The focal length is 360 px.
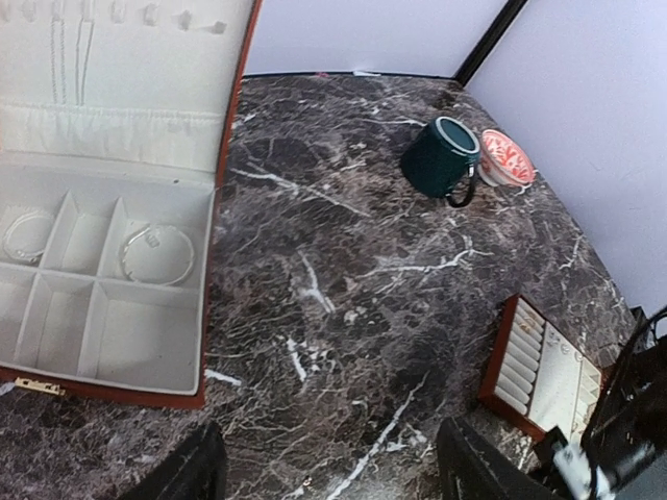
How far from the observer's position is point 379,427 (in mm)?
292

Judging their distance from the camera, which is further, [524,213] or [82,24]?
[524,213]

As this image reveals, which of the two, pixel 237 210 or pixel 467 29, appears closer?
pixel 237 210

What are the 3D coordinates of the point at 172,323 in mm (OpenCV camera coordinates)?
(-125, 59, 272)

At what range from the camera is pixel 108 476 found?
196 millimetres

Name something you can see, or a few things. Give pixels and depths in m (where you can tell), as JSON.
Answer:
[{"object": "open red-brown box", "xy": [156, 392], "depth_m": 0.194}, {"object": "bangle", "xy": [156, 253]}]

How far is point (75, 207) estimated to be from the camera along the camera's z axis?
0.27 m

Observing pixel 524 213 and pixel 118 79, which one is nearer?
pixel 118 79

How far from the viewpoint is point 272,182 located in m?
0.39

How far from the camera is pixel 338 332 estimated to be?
32.7 cm

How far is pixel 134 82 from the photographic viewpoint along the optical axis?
227 mm

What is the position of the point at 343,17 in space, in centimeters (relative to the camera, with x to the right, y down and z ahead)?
(3.0, -38.4, 50.0)

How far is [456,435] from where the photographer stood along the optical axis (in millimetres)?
77

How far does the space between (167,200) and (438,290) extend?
0.30 metres

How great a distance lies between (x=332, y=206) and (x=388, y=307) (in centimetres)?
13.0

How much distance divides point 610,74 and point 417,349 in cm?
72.4

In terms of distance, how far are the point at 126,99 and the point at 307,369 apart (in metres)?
0.27

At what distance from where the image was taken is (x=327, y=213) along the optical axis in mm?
398
